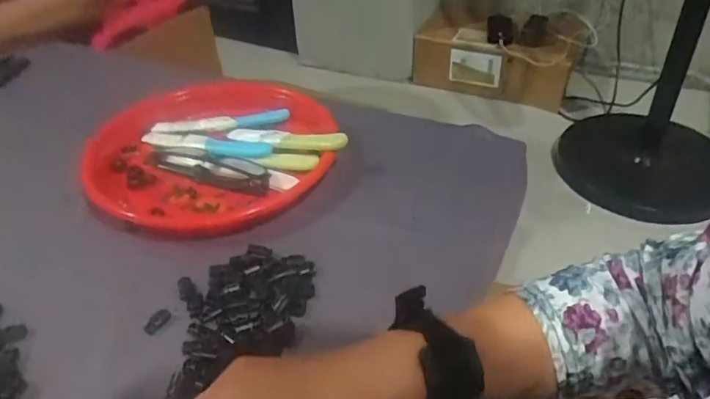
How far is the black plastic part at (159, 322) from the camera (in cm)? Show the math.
Opposite edges: (145, 332), (169, 310)
Physical size ≈ 2.5 cm
Size in the image = √((169 - 145)² + (332 - 310)²) = 33 px
Focal length ≈ 540 px
Distance from the camera = focal length · physical size / size in the image = 540 · 2.5 / 33 = 40.9 cm
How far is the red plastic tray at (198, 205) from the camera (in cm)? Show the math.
Opposite edges: (84, 190), (338, 127)
Physical size ≈ 28.6 cm
Size in the image = √((338 - 84)² + (190 - 127)²) = 262 px
Distance from the camera = focal length · physical size / size in the image = 540 · 28.6 / 262 = 58.9 cm
